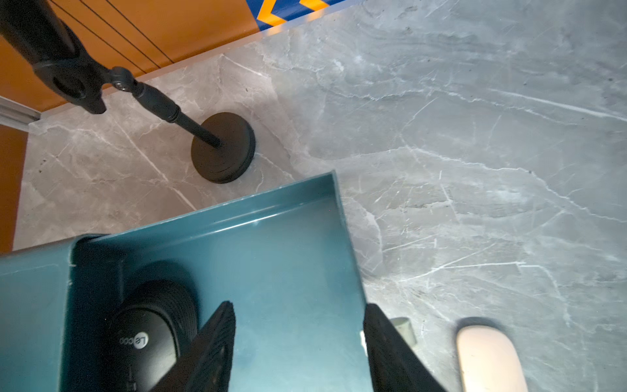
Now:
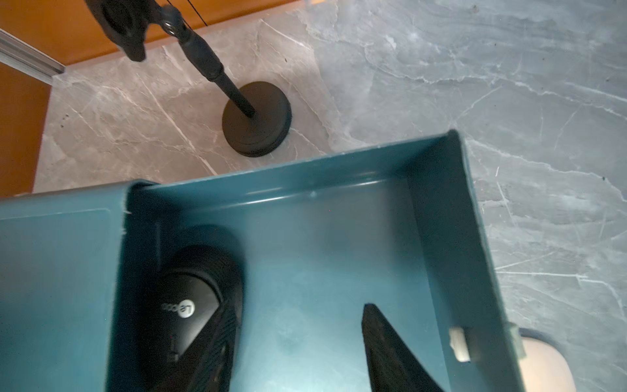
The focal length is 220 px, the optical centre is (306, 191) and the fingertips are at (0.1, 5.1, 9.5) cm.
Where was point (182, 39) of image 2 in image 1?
[136, 92]
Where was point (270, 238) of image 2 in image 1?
[221, 265]
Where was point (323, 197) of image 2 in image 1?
[269, 223]
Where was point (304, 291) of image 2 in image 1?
[254, 311]
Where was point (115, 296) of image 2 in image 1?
[64, 339]
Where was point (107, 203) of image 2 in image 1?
[55, 259]
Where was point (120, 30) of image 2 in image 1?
[74, 94]
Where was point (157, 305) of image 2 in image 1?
[115, 340]
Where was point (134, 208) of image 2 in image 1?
[80, 260]
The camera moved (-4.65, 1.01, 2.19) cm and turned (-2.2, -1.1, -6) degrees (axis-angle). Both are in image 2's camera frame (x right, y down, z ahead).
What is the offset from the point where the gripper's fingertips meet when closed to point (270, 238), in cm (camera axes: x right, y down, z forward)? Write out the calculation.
In image 1: (221, 265)
Lens distortion: small
Corrected for the turn = (221, 265) rotated by (2.2, 1.1, 6) degrees = (220, 246)
Disparity in x = 220 - 270 = -50 px
Pixels from centre = 220 - 306 = -86 px
Depth = (focal length * move right - pixels from centre * move ahead) / disparity = (220 * (-4.65) - (-86) * 2.19) / (-50) = (-1023 - (-188.34)) / (-50) = -834.66 / (-50) = 16.7 cm
Right of the camera ~ -2.7 cm
Down from the camera ~ 3.3 cm
Offset = (right, down, depth) - fingertips = (-2.7, 3.3, 16.7) - (0.1, 5.1, 9.5) = (-2.8, -1.8, 7.2) cm
Would closing now pinch that exact spot? no
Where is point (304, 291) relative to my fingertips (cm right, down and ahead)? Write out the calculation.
In image 1: (254, 311)
Lens distortion: small
Corrected for the turn = (254, 311) rotated by (2.2, 1.1, 6) degrees = (248, 294)
Disparity in x = 248 - 304 = -56 px
Pixels from centre = 248 - 306 = -58 px
Depth = (focal length * move right - pixels from centre * move ahead) / disparity = (220 * (-4.65) - (-58) * 2.19) / (-56) = (-1023 - (-127.02)) / (-56) = -895.98 / (-56) = 16.0 cm
Right of the camera ~ -0.2 cm
Down from the camera ~ 6.7 cm
Offset = (right, down, depth) - fingertips = (-0.2, 6.7, 16.0) - (0.1, 5.1, 9.5) = (-0.3, 1.6, 6.5) cm
Would closing now pinch that exact spot? no
